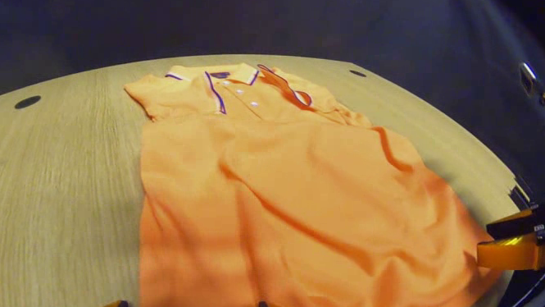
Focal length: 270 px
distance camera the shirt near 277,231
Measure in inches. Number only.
7.6
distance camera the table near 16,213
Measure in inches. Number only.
5.8
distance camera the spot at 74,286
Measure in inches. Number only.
4.5
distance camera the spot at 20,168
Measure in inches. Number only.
7.6
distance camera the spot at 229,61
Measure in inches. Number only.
24.6
